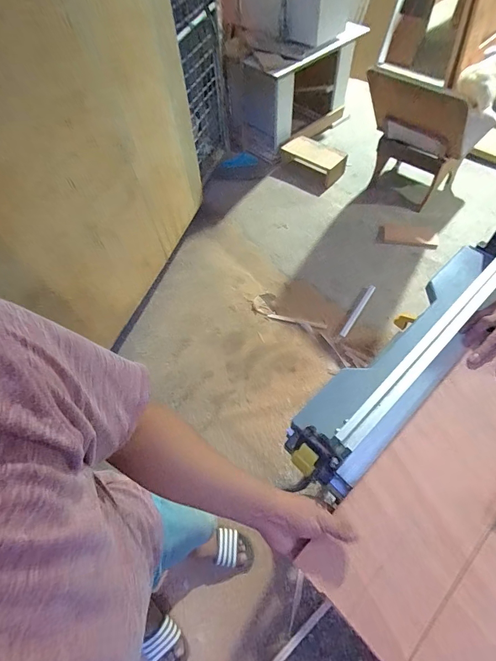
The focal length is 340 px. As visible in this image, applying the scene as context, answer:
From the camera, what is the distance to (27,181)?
3.219 feet

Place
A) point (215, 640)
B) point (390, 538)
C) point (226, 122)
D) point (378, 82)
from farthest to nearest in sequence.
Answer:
point (226, 122) > point (378, 82) > point (215, 640) > point (390, 538)

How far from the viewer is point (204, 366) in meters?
1.621

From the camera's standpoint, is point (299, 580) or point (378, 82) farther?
point (378, 82)

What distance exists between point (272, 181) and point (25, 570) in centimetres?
204.6

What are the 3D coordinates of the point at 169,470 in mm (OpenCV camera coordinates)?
(-100, 178, 439)

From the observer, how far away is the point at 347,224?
178.2cm

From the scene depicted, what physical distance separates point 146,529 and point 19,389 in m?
0.439

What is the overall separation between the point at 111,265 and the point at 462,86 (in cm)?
242.1

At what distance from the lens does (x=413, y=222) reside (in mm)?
1760

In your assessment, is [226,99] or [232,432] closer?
[232,432]

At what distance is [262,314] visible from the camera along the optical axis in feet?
5.629

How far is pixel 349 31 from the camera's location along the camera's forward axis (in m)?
1.819

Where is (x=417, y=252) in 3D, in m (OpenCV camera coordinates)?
(0.815, -0.375, 1.653)

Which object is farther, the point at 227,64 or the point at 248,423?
the point at 227,64

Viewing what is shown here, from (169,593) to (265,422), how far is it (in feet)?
2.140

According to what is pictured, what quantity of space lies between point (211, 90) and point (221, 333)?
1255 millimetres

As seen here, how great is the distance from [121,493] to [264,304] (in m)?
1.306

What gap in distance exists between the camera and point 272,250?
201.6 centimetres

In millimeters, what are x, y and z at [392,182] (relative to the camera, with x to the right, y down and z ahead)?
(807, -827, 1900)

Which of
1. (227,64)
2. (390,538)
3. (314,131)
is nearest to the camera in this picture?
(390,538)

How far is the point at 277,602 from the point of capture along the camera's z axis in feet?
3.729

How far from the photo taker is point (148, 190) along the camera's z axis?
4.922 ft
